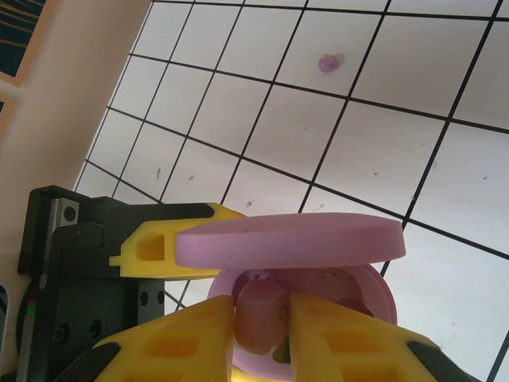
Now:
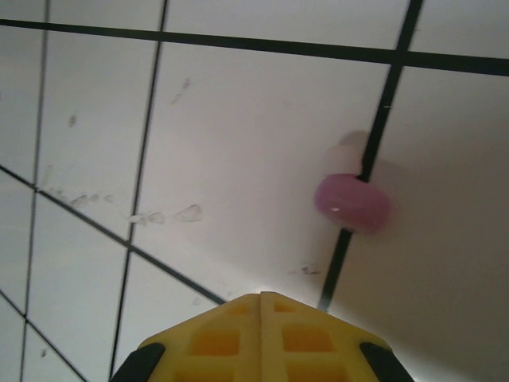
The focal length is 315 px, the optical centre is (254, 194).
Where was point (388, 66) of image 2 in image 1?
[402, 220]
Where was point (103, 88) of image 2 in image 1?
[274, 194]
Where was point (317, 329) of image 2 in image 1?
on the gripper
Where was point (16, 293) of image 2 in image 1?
[174, 287]
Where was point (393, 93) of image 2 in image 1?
[403, 229]
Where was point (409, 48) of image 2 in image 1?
[409, 217]
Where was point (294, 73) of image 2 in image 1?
[370, 214]
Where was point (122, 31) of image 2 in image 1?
[291, 174]
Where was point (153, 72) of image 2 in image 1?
[305, 196]
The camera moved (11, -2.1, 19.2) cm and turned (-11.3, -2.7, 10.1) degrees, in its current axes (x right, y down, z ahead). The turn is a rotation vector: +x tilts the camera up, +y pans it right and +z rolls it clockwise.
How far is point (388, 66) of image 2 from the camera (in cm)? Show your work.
Same point in image 1: (402, 220)
Lens distortion: small
Without the rotation = (402, 220) rotated by (11.3, 2.7, -10.1) degrees = (419, 129)
Shift in y = 129 - 66 = 63 px
Pixels from centre = 129 - 194 = -65 px
Depth = (focal length * move down - pixels from centre * move ahead) / shift = (315 * (-2.1) - (-65) * 19.2) / 63 = (-661.5 - (-1248)) / 63 = 586.5 / 63 = 9.3 cm
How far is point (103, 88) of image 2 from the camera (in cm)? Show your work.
Same point in image 1: (274, 194)
Lens distortion: small
Without the rotation = (274, 194) rotated by (11.3, 2.7, -10.1) degrees = (284, 126)
Shift in x = 284 - 103 = 181 px
Pixels from centre = 284 - 254 = 30 px
Depth = (focal length * move right - pixels from centre * move ahead) / shift = (315 * 11 - 30 * 19.2) / 181 = (3465 - 576) / 181 = 2889 / 181 = 16.0 cm
